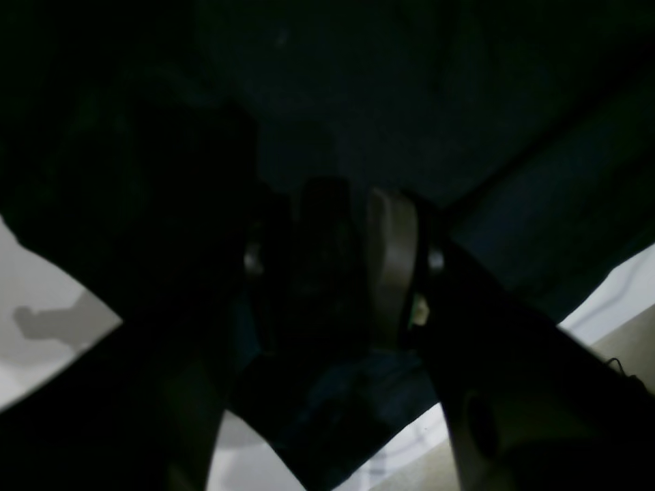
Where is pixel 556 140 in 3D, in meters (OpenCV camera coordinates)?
(0.107, -0.049, 0.170)

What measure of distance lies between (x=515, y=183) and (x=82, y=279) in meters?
0.197

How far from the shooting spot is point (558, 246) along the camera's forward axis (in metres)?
0.189

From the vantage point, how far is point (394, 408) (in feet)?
0.667

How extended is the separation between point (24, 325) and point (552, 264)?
25.5 centimetres

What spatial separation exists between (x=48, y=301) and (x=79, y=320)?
0.014 metres

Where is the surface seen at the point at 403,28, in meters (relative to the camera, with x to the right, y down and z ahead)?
(0.029, -0.084, 0.143)

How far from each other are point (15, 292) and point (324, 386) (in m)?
0.147

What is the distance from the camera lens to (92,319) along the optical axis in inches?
6.63

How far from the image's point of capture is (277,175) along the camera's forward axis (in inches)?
5.70

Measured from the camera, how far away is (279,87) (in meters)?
0.133

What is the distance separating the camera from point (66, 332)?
0.557 ft

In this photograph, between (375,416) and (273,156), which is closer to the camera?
(273,156)

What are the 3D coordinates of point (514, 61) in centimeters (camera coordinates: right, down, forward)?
(8.0, -7.8, 15.5)

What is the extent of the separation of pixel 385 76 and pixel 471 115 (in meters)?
0.045

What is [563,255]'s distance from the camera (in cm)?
19.0

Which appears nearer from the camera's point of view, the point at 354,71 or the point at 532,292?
the point at 354,71

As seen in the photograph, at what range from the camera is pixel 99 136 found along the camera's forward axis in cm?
14.3

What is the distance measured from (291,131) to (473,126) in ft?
0.266

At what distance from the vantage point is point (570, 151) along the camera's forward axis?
0.173 m
